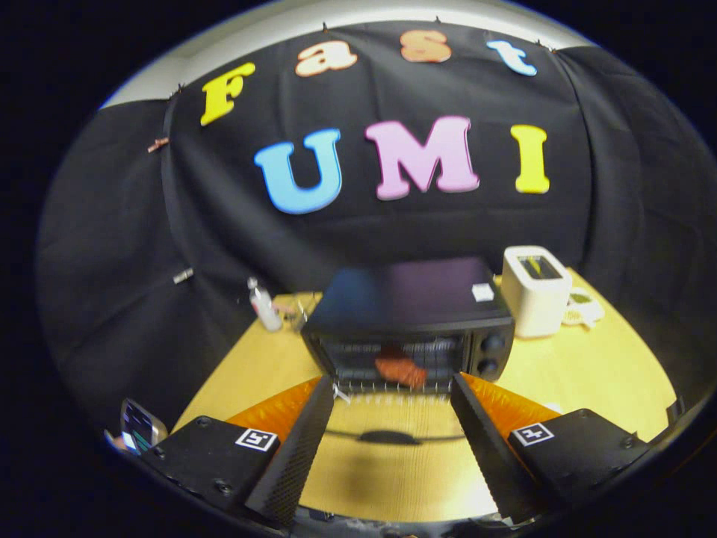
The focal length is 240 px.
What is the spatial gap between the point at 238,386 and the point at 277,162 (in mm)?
787

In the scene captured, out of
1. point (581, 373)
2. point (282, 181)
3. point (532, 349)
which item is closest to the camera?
point (581, 373)

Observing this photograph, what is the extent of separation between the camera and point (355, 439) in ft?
1.028

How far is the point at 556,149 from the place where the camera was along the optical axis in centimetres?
57.9

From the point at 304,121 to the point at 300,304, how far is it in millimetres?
729

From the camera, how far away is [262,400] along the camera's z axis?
0.436 metres

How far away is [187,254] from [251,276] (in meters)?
0.307

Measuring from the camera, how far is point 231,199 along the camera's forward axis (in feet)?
2.573

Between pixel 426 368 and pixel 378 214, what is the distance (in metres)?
0.572

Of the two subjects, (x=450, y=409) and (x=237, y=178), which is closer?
(x=450, y=409)

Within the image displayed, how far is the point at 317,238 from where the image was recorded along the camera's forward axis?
2.785 ft

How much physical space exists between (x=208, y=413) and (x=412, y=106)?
1.157 metres

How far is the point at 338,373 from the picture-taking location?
16.53 inches

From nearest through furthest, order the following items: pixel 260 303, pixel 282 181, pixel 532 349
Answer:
pixel 532 349 < pixel 260 303 < pixel 282 181

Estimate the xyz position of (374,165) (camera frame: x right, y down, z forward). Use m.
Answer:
(0.042, -0.382, 0.723)

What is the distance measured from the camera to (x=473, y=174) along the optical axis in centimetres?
68.7

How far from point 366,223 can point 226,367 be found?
2.208ft

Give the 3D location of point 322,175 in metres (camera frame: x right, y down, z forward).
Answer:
(-0.127, -0.355, 0.752)

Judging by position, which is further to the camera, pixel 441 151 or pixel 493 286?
pixel 441 151

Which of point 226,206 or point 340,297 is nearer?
point 340,297

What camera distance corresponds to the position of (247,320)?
3.140ft

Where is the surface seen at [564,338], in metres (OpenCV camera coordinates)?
(0.444, 0.171, 0.372)

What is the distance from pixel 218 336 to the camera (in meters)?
0.919
